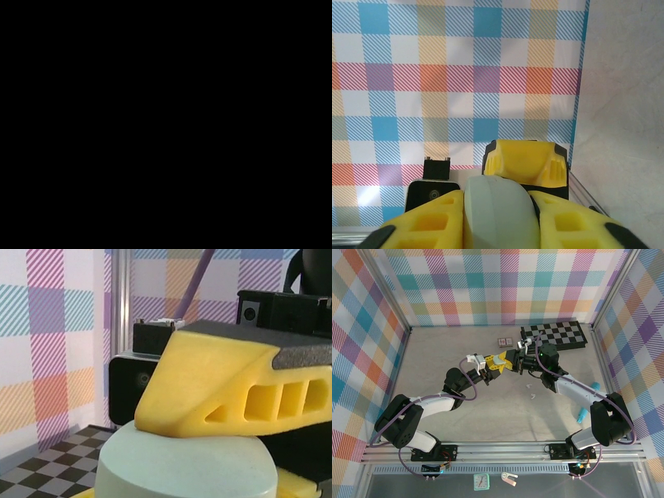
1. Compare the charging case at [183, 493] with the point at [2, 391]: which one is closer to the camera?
the charging case at [183, 493]
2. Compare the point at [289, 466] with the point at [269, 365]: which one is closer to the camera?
the point at [269, 365]
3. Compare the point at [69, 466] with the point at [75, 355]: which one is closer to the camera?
the point at [69, 466]
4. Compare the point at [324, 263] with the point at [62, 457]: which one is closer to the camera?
the point at [324, 263]
